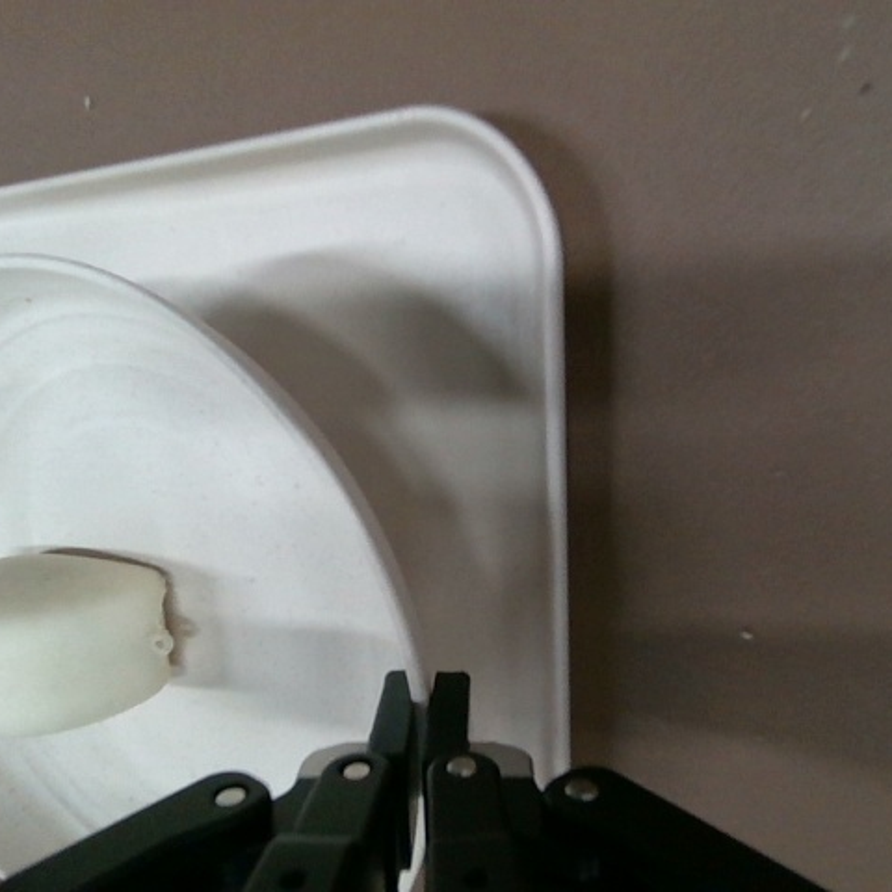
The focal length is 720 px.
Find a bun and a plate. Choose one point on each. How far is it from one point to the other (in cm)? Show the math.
Bun: at (43, 642), depth ~ 17.6 cm
Plate: at (99, 411), depth ~ 19.2 cm
Offset in the image plane ~ 5.8 cm
Depth offset = 19.2 - 17.6 = 1.6 cm
Total distance = sqrt(offset in the image plane**2 + depth offset**2) = sqrt(5.8**2 + 1.6**2) = 6.0 cm
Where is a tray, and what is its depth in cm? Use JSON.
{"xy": [433, 279], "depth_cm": 18.1}
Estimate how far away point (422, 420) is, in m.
0.191
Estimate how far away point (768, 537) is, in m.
0.157
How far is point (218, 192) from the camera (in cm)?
20.7
